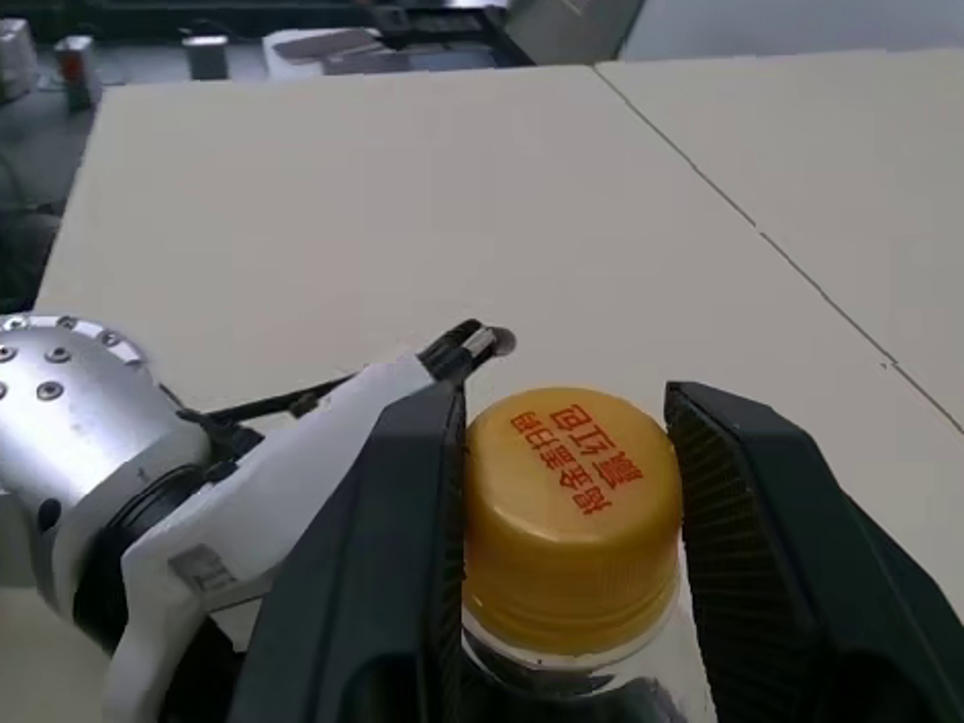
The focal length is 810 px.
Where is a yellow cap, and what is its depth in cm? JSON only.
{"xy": [572, 478], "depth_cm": 8.7}
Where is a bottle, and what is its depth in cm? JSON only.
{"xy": [587, 719], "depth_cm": 9.9}
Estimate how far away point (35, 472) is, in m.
0.18
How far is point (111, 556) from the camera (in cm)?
17.7
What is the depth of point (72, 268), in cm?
40.2
